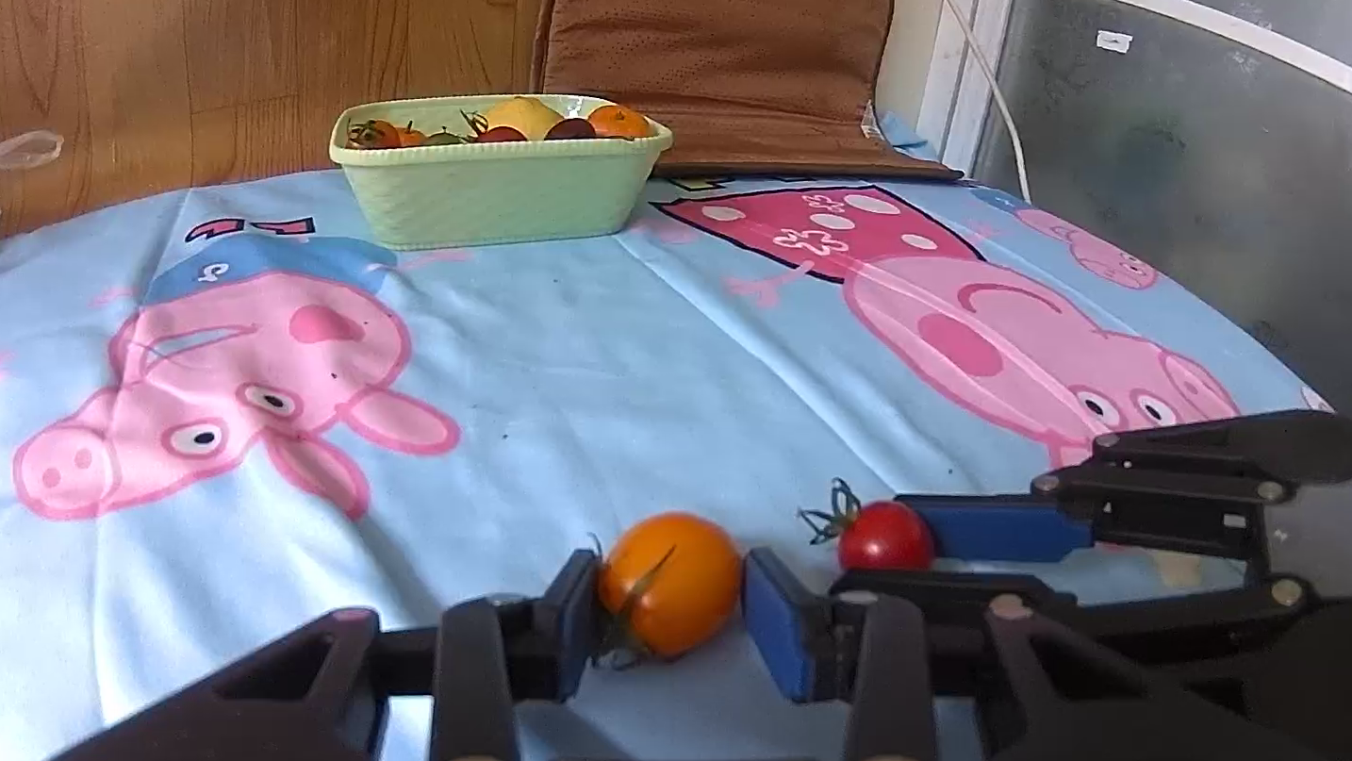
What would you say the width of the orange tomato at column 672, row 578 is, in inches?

1.2 in

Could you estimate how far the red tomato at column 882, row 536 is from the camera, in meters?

0.167 m

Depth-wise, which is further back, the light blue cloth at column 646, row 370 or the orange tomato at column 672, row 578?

the light blue cloth

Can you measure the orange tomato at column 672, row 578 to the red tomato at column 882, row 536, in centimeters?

5.6 cm

